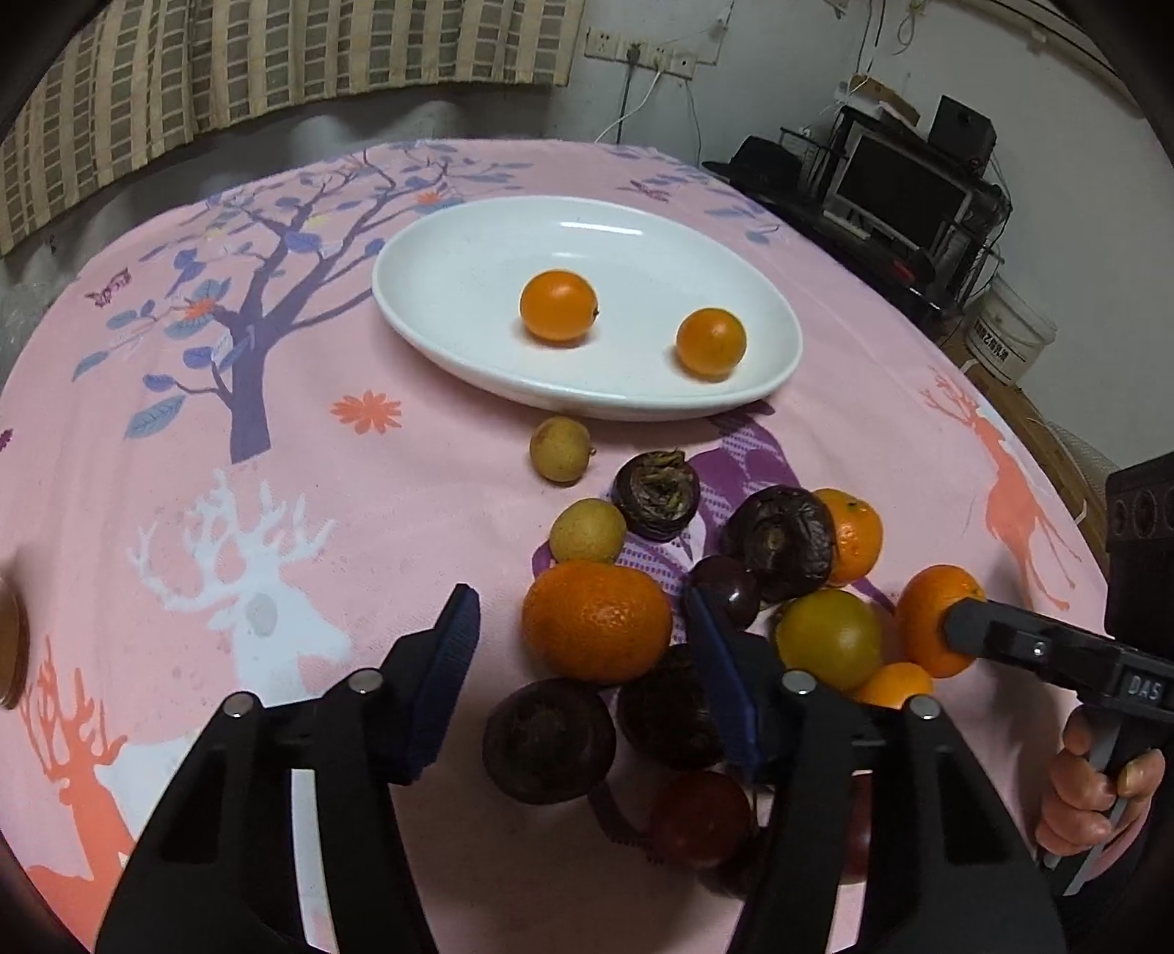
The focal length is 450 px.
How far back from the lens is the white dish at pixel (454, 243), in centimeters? It's about 27.1 centimeters away.
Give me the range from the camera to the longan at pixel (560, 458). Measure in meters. Somewhere near 0.170 meters.
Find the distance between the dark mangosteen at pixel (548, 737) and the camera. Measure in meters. 0.104 meters.
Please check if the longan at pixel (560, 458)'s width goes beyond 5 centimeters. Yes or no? no
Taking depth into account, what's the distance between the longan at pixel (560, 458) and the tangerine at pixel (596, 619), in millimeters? That's roughly 72 millimeters.
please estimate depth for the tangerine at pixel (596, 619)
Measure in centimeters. It's 11.4 centimeters away.
